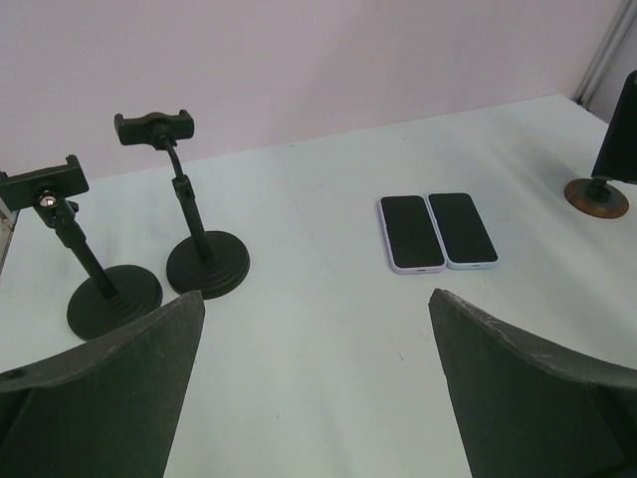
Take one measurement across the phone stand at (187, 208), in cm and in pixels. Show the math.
Actual size ≈ 23.0 cm
Endpoints: (154, 113), (218, 296)
Size in the image = √((218 - 154)² + (296 - 113)²) = 194 px
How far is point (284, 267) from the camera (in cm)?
53.8
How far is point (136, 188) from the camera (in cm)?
64.7
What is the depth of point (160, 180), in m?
0.66
